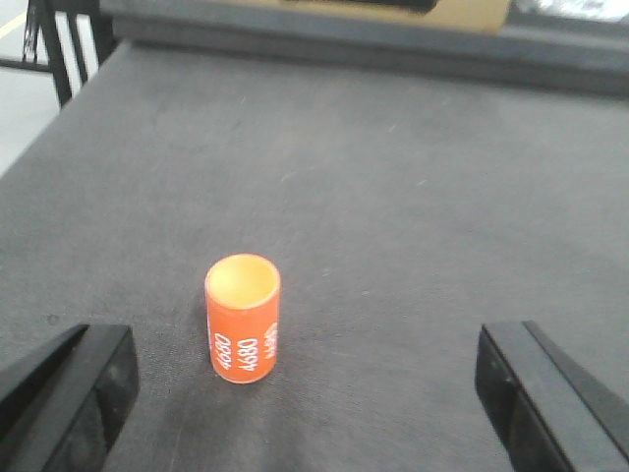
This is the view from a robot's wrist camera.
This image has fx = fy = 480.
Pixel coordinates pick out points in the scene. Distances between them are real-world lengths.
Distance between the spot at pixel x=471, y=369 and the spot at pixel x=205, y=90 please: About 46.5 cm.
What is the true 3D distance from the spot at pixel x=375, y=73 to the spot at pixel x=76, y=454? About 70.2 cm.
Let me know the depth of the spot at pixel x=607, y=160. About 59.6 cm.
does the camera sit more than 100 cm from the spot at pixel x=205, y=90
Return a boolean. False
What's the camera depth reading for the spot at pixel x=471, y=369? About 35.3 cm.
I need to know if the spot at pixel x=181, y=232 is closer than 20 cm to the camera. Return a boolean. False
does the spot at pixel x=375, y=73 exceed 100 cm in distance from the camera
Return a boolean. False
